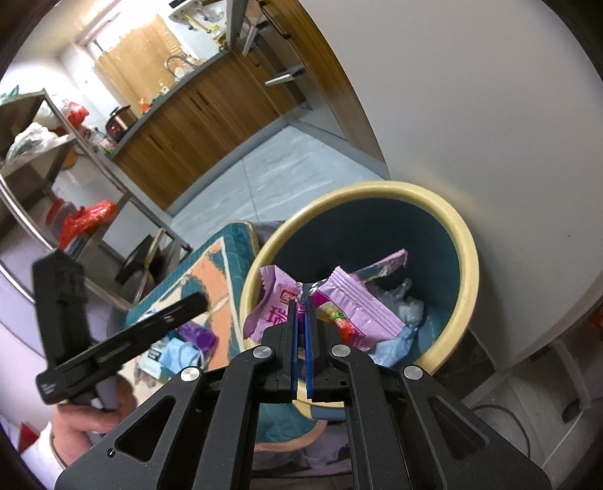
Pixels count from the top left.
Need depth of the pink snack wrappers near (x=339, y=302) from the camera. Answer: approximately 12.4 cm
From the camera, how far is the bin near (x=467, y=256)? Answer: approximately 15.8 cm
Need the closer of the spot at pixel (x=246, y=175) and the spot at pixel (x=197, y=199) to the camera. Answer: the spot at pixel (x=246, y=175)
